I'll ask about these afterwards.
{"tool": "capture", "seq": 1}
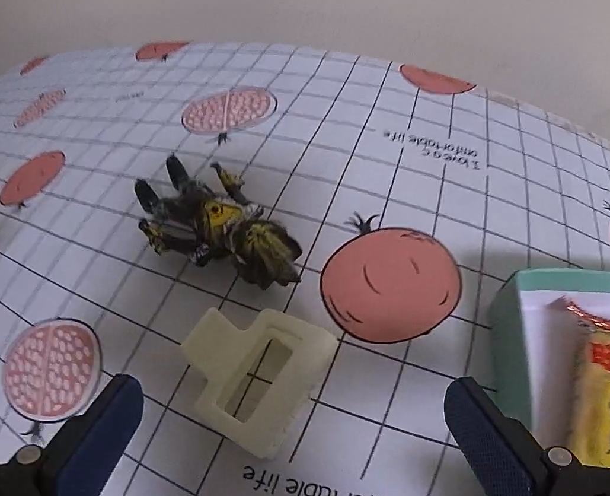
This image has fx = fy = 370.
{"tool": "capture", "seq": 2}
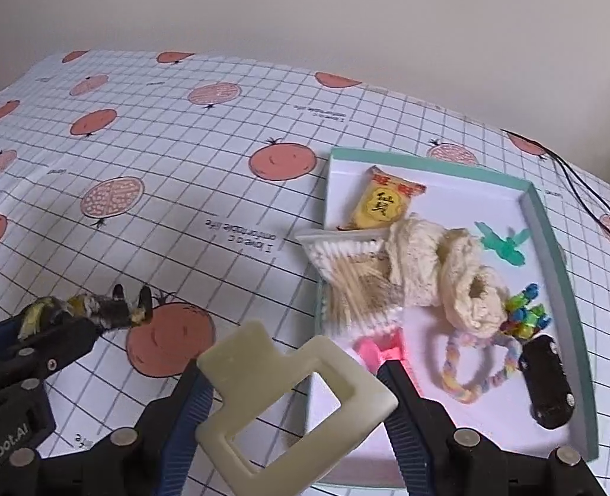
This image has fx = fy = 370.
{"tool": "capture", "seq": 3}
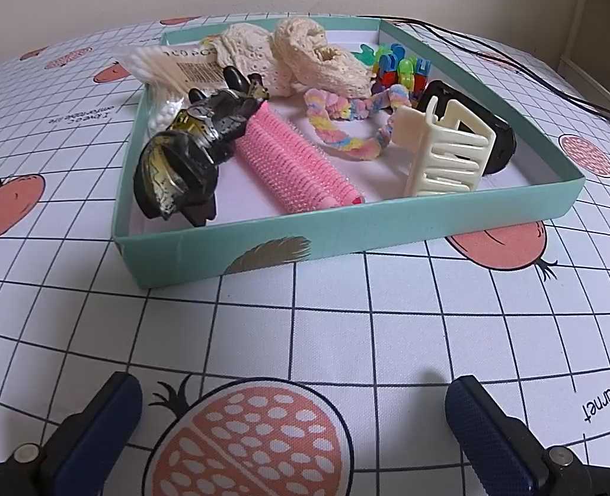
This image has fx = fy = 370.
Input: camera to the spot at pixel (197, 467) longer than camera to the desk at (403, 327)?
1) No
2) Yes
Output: 1
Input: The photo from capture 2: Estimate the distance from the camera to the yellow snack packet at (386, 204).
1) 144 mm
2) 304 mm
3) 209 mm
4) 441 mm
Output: 2
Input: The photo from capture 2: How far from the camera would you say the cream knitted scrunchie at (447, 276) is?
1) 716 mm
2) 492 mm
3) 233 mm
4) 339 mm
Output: 3
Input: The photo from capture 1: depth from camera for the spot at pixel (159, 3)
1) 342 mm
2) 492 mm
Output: 1
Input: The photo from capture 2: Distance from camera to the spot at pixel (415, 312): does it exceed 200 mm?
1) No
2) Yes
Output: 2
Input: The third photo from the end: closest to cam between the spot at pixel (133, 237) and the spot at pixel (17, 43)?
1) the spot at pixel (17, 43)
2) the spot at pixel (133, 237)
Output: 2
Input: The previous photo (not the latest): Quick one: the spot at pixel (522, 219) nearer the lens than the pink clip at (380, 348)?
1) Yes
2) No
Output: 2
